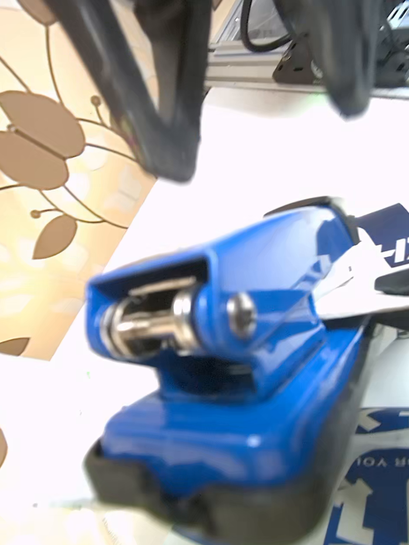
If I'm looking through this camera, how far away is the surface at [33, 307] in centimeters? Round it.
66 cm
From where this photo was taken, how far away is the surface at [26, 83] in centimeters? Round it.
51 cm
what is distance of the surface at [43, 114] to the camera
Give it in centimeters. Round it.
54 cm
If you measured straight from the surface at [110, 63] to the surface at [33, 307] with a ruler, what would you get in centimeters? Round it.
67 cm
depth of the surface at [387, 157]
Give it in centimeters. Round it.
34 cm
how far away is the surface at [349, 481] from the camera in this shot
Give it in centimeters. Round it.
16 cm
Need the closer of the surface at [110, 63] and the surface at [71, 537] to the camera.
the surface at [110, 63]
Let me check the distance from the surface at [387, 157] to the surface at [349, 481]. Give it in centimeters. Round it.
34 cm
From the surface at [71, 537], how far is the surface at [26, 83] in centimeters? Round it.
71 cm
